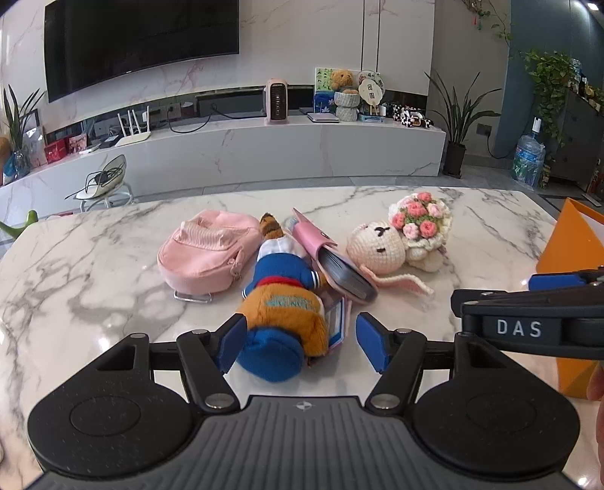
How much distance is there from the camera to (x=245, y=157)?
1385 millimetres

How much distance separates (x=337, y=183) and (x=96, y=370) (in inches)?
59.18

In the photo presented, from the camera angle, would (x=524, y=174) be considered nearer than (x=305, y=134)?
No

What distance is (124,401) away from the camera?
0.166ft

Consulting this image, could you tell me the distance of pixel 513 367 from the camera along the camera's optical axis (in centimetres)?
6.1

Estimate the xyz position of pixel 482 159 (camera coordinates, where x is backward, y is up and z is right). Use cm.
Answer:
(-192.6, 72.5, 150.7)

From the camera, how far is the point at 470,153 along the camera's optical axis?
1.911 metres

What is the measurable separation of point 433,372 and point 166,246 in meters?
0.281

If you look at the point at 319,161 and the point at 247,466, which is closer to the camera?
the point at 247,466

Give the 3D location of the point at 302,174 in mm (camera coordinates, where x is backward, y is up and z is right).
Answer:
(-1497, 385, 2)

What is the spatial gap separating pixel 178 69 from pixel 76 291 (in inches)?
58.86

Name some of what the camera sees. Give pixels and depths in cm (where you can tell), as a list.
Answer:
- pink wallet (332, 264): 23.0 cm
- orange box (574, 245)
- plush bear (283, 302): 19.6 cm
- pink mini backpack (207, 253): 26.4 cm
- marble table (94, 264): 30.6 cm

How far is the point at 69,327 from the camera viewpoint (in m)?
0.221

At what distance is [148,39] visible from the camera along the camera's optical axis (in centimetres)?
102.1

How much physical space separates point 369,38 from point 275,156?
94.4 cm

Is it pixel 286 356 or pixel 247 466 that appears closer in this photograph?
pixel 247 466

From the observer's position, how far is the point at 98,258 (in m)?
0.315

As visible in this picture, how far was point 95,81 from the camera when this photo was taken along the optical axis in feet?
3.473
